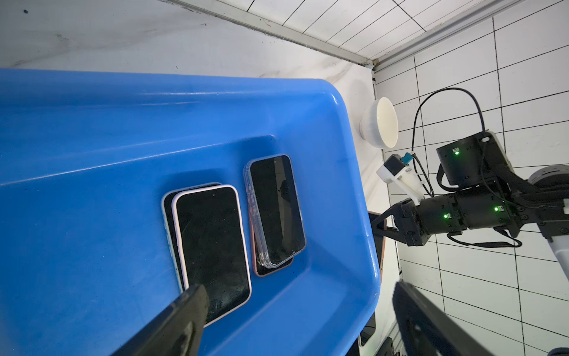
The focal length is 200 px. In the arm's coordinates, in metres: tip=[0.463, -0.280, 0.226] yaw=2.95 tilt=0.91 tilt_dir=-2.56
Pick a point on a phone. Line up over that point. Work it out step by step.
Phone: at (206, 210)
Where the gripper would land: (188, 242)
Error right in the image ≈ 0.016 m
Error up in the image ≈ 0.032 m
Image right, in the arm's axes = (cos(yaw), sin(yaw)) = (cos(2.95), sin(2.95)) = (-0.982, 0.190)
Image up, in the arm's axes = (-sin(yaw), cos(yaw)) = (-0.190, -0.982)
Move = error right × image right + error up × image up = 0.016 × (-0.982, 0.190) + 0.032 × (-0.190, -0.982) = (-0.022, -0.028) m
Goal = tip + move = (0.463, -0.280) + (-0.022, -0.028) = (0.441, -0.308) m
Length of the move = √((-0.022)² + (-0.028)²) = 0.036 m
Already lined up (within 0.02 m)? 0.036 ≥ 0.02, so no
